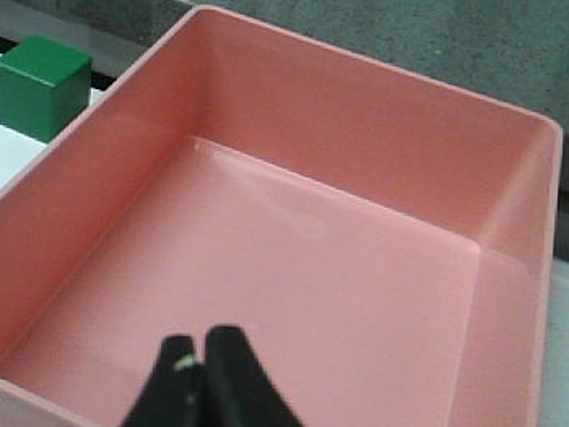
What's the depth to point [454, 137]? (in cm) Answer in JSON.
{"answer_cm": 51.7}

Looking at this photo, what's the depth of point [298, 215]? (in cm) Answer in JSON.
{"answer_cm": 53.5}

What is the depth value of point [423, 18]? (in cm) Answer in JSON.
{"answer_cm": 60.0}

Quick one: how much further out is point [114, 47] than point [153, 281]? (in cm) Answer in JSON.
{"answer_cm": 11.8}

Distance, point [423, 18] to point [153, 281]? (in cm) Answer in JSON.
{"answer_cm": 29.2}

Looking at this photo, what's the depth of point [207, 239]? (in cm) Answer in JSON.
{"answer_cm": 49.4}

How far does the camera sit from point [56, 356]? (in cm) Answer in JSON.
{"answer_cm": 40.1}

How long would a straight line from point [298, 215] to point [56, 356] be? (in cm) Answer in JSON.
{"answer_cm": 19.7}

